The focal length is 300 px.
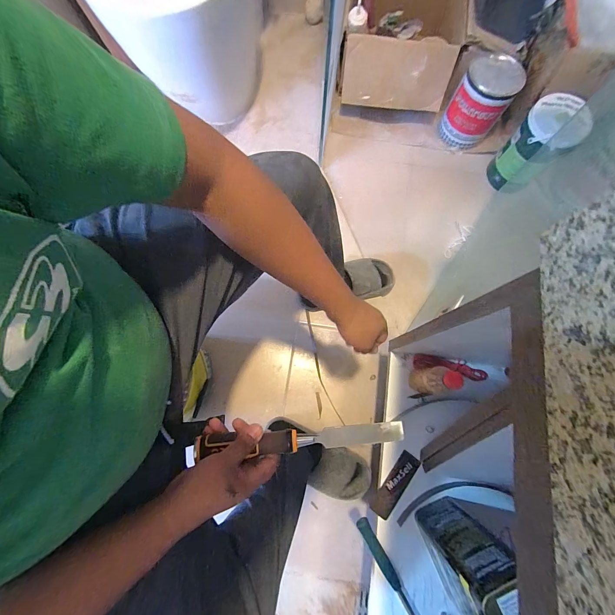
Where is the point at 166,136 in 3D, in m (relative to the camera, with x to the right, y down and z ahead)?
(-0.108, -0.131, 0.227)

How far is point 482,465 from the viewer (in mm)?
602

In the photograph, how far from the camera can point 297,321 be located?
0.865 m

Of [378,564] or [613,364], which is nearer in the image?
[613,364]

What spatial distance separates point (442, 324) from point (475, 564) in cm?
33.7

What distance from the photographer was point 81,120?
17.7 centimetres

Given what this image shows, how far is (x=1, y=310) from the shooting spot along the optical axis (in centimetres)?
16.0

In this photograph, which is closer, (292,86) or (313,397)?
(313,397)

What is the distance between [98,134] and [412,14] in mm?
1383

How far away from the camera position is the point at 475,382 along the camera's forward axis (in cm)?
64.2

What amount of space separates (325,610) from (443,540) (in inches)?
16.97

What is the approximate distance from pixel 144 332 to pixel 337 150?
1.000 meters

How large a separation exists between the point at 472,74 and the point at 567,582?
116.0cm

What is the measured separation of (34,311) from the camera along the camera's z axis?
7.05 inches

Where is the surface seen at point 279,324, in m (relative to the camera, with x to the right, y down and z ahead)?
(-0.083, 0.049, 0.863)

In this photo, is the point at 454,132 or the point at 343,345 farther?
the point at 454,132

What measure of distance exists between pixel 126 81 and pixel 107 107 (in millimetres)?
29

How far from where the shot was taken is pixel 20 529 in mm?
213

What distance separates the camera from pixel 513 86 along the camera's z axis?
86.1 cm

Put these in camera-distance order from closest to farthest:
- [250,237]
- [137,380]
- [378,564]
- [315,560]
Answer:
[137,380], [250,237], [378,564], [315,560]

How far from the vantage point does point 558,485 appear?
17.1cm

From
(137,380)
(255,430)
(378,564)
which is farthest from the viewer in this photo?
(378,564)

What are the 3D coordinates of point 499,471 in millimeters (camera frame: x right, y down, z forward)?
(378, 323, 584)
